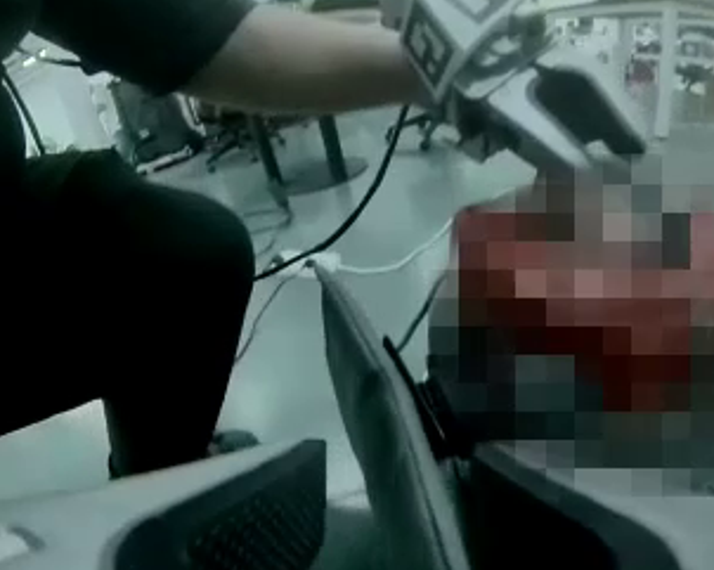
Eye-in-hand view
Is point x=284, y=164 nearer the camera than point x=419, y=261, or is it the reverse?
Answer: point x=419, y=261
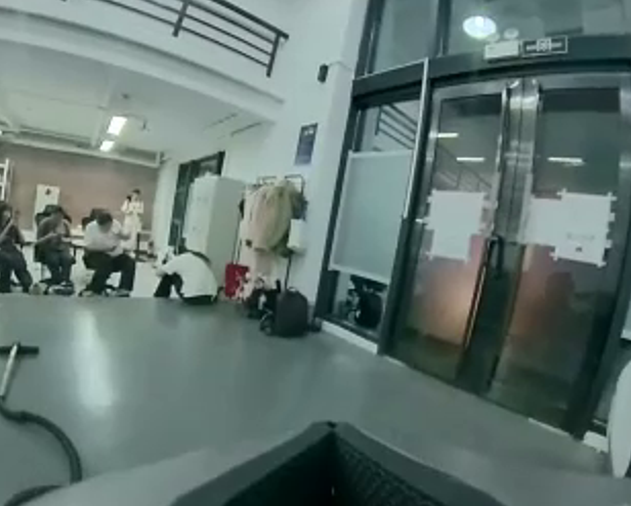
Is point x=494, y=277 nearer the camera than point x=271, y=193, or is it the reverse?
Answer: point x=494, y=277
